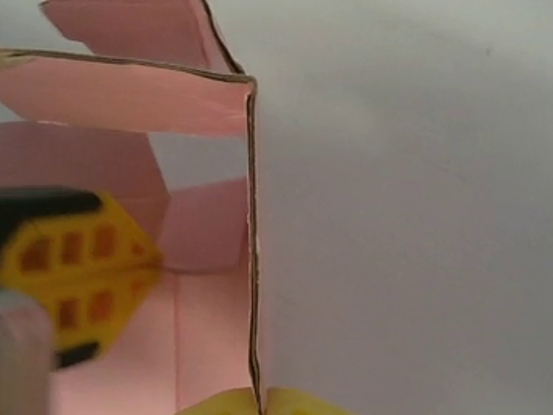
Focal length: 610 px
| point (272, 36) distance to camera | 0.30 m. |
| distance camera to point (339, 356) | 0.25 m. |
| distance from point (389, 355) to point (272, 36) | 0.16 m. |
